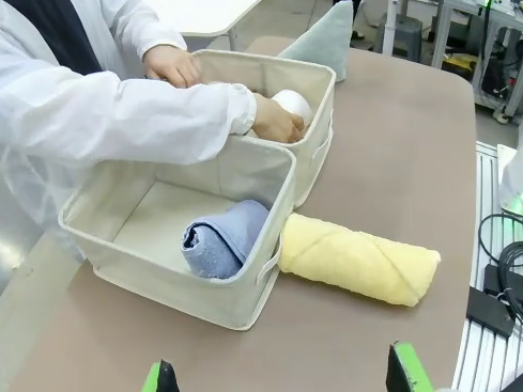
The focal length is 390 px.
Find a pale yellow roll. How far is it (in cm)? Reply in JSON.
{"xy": [393, 272], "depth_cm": 47.9}
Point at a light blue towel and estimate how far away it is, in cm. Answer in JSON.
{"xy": [217, 240], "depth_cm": 40.7}
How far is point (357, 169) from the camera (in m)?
0.66
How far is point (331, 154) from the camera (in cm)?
68.9
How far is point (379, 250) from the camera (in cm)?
49.0
